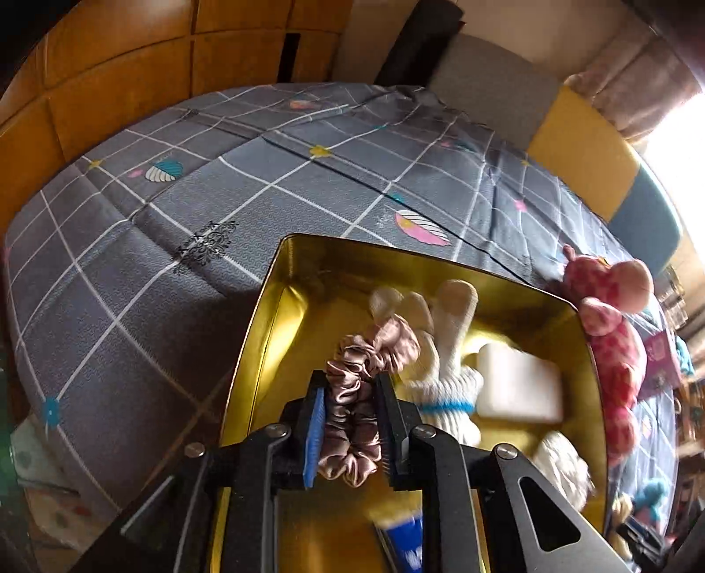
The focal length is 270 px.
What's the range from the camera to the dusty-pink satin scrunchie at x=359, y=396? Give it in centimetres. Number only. 11.0
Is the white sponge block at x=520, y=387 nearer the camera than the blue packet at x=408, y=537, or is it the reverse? blue packet
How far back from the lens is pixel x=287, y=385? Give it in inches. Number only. 6.6
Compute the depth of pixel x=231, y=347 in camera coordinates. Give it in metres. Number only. 0.173
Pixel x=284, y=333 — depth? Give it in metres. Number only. 0.186
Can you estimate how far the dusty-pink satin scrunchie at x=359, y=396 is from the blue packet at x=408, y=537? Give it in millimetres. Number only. 93
